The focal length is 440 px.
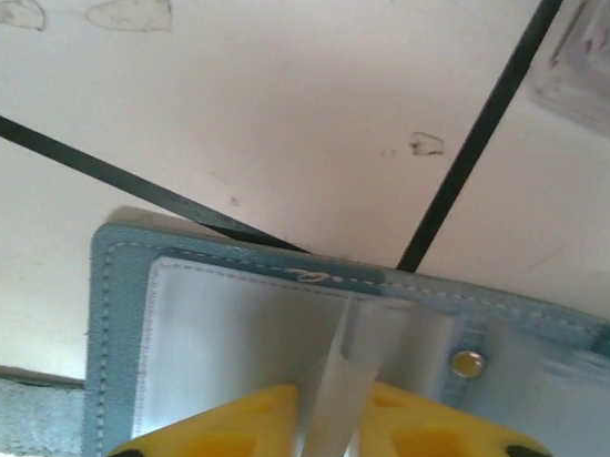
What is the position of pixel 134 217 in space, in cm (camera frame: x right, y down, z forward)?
(-3.4, -0.2, 8.8)

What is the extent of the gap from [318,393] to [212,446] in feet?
0.09

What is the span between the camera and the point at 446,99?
78mm

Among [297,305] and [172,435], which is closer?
[172,435]

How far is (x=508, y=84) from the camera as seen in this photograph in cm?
7.7

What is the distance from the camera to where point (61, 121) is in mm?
84

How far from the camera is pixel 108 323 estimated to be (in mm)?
92

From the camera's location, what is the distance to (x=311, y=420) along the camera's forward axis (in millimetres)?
90

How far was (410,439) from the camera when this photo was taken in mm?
69

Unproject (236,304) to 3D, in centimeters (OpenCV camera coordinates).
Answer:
(-1.4, 1.5, 8.8)

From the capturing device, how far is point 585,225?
0.270 ft

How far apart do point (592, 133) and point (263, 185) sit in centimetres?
6.1

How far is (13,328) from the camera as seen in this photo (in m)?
0.10

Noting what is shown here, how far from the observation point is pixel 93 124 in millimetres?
84

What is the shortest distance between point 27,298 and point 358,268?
0.07m

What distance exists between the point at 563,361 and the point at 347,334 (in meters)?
0.04

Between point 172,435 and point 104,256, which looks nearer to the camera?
point 172,435

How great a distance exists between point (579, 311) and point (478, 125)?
44 millimetres

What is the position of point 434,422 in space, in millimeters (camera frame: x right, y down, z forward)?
(21, 31, 69)

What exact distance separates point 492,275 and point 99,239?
7.9 centimetres
